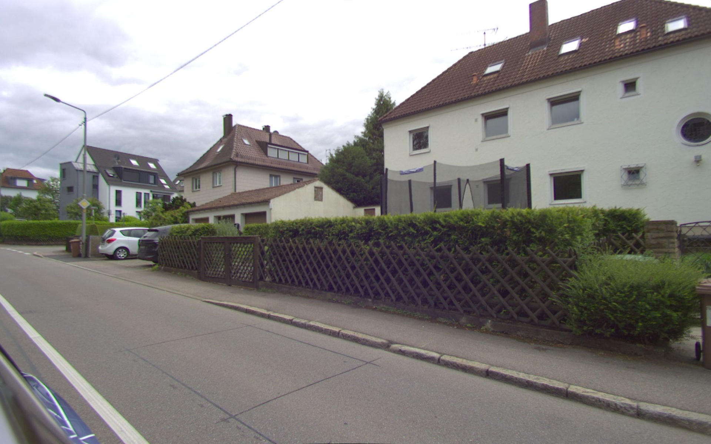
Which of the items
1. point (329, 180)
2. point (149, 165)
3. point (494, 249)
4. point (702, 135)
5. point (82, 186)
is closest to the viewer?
point (494, 249)

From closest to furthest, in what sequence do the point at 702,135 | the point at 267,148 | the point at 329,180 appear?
the point at 702,135, the point at 329,180, the point at 267,148

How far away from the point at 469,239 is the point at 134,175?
6181cm

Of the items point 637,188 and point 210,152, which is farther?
point 210,152

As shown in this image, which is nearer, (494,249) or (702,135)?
(494,249)

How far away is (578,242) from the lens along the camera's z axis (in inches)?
210

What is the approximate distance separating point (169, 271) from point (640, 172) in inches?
636

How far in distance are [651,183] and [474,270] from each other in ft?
33.7

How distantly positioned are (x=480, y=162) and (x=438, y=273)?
11197 mm

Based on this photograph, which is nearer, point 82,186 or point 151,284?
point 151,284

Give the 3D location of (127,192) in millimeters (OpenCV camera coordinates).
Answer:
(-33040, -4089, 54869)

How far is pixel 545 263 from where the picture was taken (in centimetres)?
530

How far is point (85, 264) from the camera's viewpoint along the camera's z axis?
52.3ft

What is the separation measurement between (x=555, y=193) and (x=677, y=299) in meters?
11.0

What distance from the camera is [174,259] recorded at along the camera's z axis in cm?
1257

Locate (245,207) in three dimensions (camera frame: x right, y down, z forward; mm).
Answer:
(-5399, -665, 19141)

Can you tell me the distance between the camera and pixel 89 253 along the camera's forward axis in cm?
1957

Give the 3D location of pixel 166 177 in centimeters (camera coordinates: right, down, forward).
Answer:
(-3130, -717, 6303)

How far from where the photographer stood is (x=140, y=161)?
61.6m

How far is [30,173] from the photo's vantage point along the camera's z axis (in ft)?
258

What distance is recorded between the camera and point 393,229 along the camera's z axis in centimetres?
694

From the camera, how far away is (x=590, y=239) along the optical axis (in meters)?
4.84

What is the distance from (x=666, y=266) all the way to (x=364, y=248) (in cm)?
438
